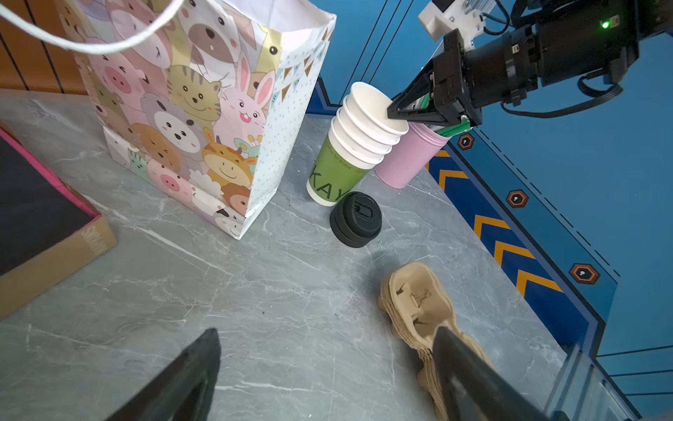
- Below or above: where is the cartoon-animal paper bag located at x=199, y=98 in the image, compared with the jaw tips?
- above
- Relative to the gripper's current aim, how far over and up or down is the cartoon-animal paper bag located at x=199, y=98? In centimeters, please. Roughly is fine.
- 11 centimetres to the left; 7 centimetres up
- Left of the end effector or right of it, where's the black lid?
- right
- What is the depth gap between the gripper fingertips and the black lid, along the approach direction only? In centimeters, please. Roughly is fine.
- about 29 centimetres
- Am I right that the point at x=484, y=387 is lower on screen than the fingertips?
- yes
